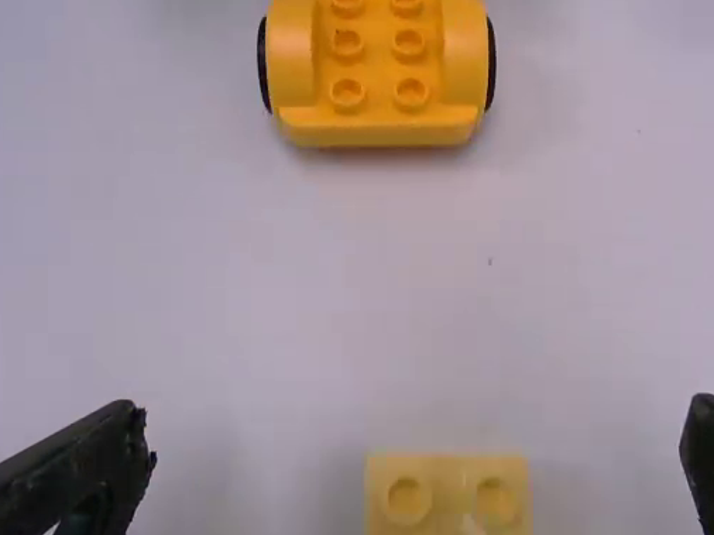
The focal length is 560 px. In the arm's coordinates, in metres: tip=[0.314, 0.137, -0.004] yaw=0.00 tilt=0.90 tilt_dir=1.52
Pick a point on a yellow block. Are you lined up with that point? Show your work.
Yellow block: at (448, 503)
Going straight down, the gripper lands at: (406, 444)
Gap right in the image ≈ 0.007 m
Gap up in the image ≈ -0.012 m
Image right, in the arm's axes = (cos(yaw), sin(yaw)) = (cos(0.00), sin(0.00)) = (1.000, 0.000)
Image up, in the arm's axes = (-sin(yaw), cos(yaw)) = (0.000, 1.000)
Move = gap right * image right + gap up * image up = 0.007 * (1.000, 0.000) + (-0.012) * (0.000, 1.000) = (0.007, -0.012) m
Goal = tip + move = (0.314, 0.137) + (0.007, -0.012) = (0.321, 0.125) m
Distance to move = sqrt(0.007^2 + (-0.012)^2) = 0.014 m
Lined up (within 0.02 m)? 0.014 < 0.02, so yes
